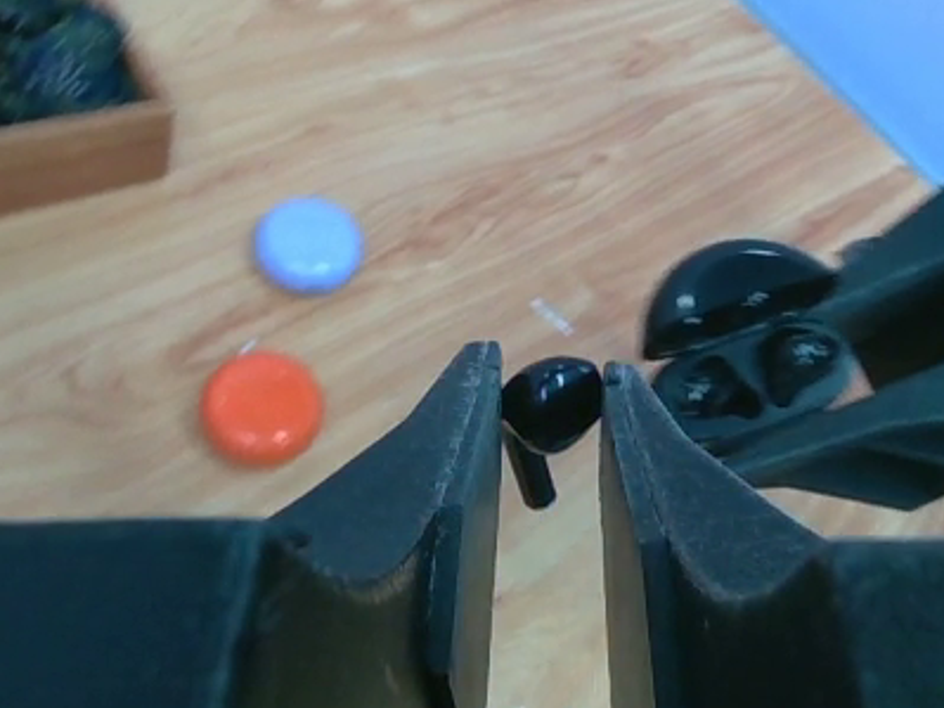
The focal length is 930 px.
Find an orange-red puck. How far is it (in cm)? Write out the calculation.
Position in the image: (263, 398)
Endpoints: (202, 408), (322, 408)
Apparent size = 322 - 202 = 120 px
Physical size ≈ 4.7 cm
Depth = focal length · physical size / apparent size = 930 · 4.7 / 120 = 36.4 cm
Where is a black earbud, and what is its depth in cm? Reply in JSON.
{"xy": [552, 398], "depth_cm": 14.0}
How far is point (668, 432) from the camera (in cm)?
10.7
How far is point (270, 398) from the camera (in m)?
0.377
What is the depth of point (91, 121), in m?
0.389
